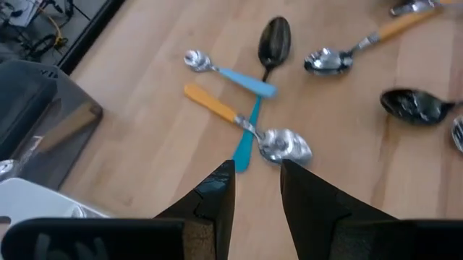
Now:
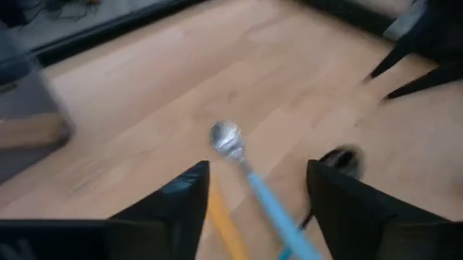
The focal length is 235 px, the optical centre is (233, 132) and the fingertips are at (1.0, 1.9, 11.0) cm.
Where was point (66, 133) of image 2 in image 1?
[99, 110]
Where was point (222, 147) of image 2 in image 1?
[195, 65]
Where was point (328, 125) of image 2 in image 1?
[265, 15]
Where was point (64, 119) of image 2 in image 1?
[93, 100]
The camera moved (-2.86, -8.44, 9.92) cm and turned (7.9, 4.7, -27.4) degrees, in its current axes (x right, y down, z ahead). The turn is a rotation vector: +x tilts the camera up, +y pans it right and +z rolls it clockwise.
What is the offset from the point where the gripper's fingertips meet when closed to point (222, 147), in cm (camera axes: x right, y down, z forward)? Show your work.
In image 1: (195, 65)
Lens distortion: small
Corrected for the turn = (195, 65) rotated by (-7.9, -4.7, 27.4) degrees = (204, 83)
Disparity in y = 83 - 147 = -64 px
Pixels from centre = 83 - 132 = -49 px
Depth = (focal length * move down - pixels from centre * move ahead) / disparity = (235 * (-8.44) - (-49) * 9.92) / (-64) = (-1983.4 - (-486.08)) / (-64) = -1497.32 / (-64) = 23.4 cm
Right of the camera = (x - centre x) * depth / focal length = (222 - 233) * 23.4 / 235 = -1.1 cm
Down from the camera = (y - centre y) * depth / focal length = (147 - 132) * 23.4 / 235 = 1.5 cm
From the fingertips = (right, down, depth) - fingertips = (-1.1, 1.5, 23.4) - (1.0, 1.9, 11.0) = (-2.1, -0.4, 12.4) cm
Between the fingers? no
